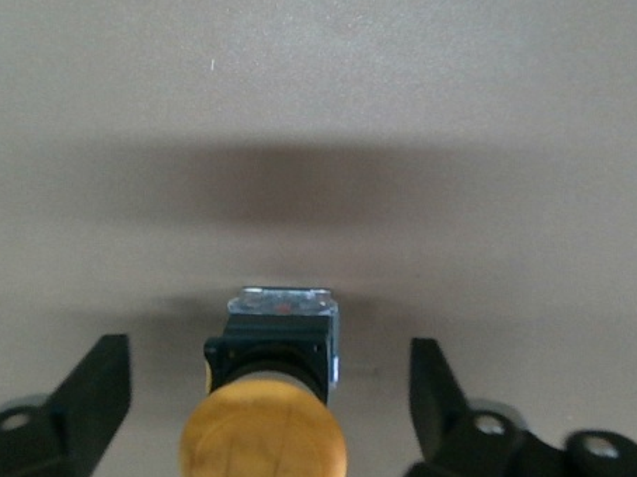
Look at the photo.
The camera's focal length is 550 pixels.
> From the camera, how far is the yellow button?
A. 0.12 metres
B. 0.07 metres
A. 0.12 metres
